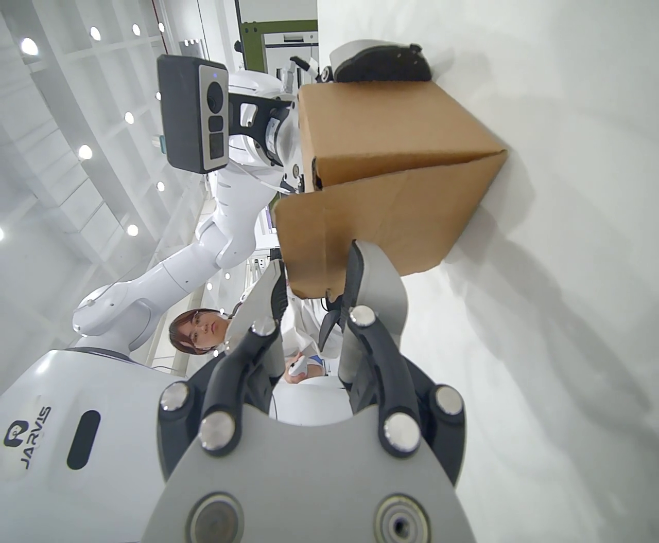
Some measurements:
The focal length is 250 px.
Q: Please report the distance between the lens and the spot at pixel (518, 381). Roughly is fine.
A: around 11cm
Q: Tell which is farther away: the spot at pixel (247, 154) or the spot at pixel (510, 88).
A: the spot at pixel (247, 154)
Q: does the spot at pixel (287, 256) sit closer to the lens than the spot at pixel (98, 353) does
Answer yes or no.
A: yes
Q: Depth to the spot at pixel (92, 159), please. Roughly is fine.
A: around 392cm
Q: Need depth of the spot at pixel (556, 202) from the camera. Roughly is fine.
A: around 8cm
